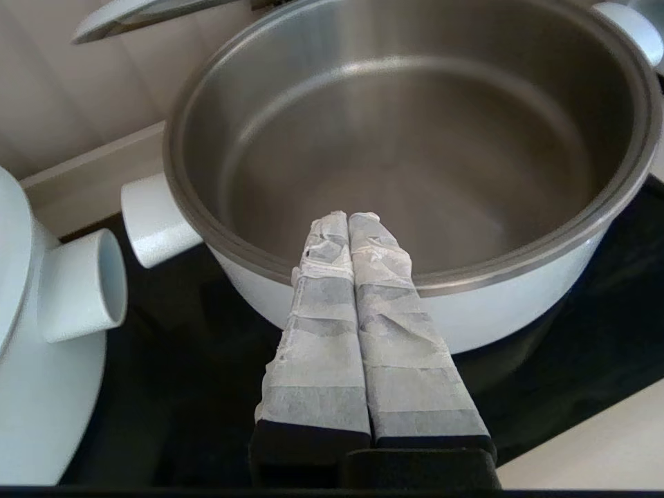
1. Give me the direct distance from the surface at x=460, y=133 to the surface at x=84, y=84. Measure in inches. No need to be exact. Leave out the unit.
14
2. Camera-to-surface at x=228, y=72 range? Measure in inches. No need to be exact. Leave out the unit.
14
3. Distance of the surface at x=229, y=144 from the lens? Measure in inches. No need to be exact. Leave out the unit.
15
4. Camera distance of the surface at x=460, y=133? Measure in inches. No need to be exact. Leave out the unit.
16
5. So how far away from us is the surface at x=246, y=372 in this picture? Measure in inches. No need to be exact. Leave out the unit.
13
